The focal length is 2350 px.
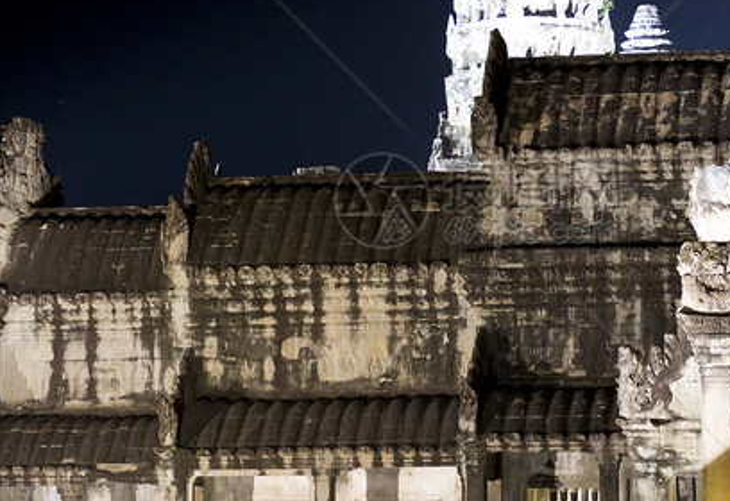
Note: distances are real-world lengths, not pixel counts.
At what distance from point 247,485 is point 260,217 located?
4.32 meters

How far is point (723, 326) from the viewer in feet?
91.5

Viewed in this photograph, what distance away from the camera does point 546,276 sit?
36328 mm

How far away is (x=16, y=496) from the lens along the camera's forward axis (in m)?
38.7

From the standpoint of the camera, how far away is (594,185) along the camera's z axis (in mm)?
36294

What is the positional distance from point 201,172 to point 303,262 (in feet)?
8.86

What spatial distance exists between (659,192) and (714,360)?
8.10 meters

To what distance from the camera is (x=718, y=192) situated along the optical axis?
98.8 ft

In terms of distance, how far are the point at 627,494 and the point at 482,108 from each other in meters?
6.51

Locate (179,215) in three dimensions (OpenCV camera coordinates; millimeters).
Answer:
(-2960, -560, 37748)

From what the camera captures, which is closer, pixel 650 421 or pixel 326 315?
pixel 650 421

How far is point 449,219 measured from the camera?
37.2 metres

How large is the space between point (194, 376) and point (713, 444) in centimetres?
1173

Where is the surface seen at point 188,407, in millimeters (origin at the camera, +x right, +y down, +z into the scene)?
(-2764, 2458, 37112)

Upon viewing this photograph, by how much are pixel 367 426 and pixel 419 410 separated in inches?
33.4

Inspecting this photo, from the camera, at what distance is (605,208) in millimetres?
36262

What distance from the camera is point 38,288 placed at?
3854cm

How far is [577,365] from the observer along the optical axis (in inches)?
1421

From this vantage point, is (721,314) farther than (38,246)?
No

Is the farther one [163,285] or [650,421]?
[163,285]

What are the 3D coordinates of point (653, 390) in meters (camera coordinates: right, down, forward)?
(3.84, 1.87, 31.08)
